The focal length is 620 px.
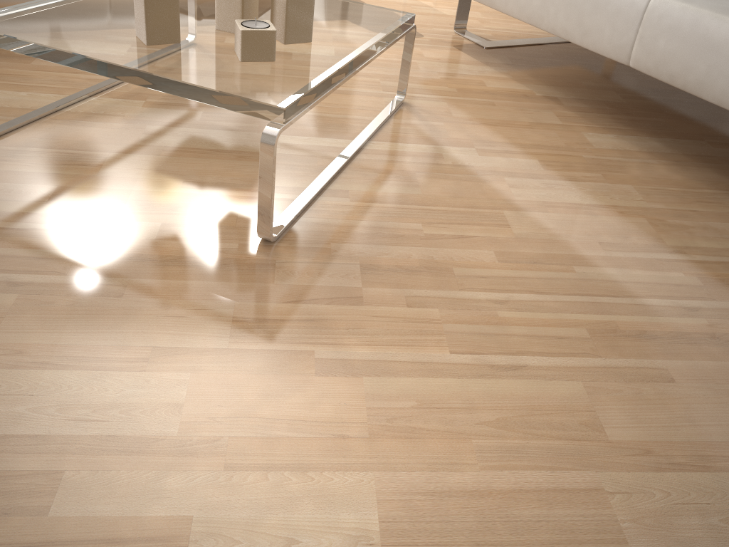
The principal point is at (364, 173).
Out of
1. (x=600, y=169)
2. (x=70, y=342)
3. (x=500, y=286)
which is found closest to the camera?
(x=70, y=342)

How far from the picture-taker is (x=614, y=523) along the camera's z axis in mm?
701

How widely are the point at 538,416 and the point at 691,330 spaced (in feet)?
1.18

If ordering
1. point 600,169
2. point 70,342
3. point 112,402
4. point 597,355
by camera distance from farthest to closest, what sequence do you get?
point 600,169, point 597,355, point 70,342, point 112,402

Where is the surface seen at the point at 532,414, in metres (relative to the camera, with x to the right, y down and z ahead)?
(0.22, 0.32, 0.82)

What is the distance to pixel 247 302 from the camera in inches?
37.4

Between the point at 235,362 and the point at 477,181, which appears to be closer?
the point at 235,362

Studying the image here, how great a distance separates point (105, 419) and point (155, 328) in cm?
16

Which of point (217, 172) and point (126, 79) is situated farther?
point (217, 172)

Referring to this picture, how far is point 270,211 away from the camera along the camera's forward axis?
1040 millimetres

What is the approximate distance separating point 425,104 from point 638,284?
0.80 meters

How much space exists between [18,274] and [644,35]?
4.73ft

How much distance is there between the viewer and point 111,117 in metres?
1.44

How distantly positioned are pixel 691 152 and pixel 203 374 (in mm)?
1393

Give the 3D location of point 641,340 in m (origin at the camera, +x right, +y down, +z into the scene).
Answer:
(0.43, 0.26, 0.97)

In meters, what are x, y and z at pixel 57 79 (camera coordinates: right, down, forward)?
(-0.79, -0.24, 1.60)

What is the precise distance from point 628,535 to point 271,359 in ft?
1.56

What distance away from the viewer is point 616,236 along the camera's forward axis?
1234mm

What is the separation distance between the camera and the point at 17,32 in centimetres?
115

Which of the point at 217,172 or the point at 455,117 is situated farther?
the point at 455,117

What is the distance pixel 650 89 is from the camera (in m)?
2.07

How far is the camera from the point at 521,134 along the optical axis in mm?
1619

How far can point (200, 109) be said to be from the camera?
60.5 inches
